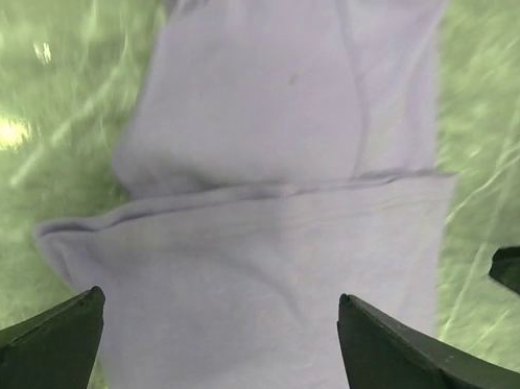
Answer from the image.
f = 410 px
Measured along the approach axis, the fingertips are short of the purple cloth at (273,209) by 104 mm.
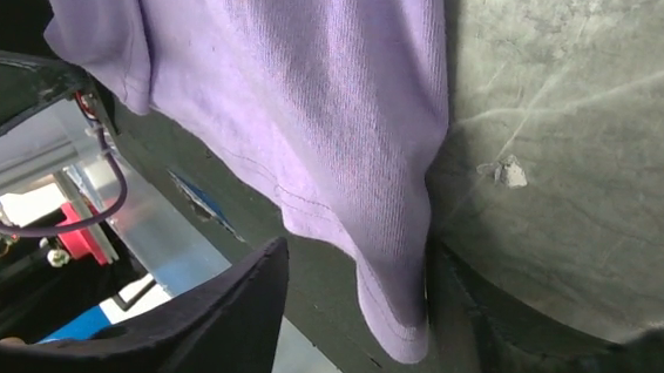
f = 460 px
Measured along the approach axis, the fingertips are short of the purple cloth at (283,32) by 12 mm.
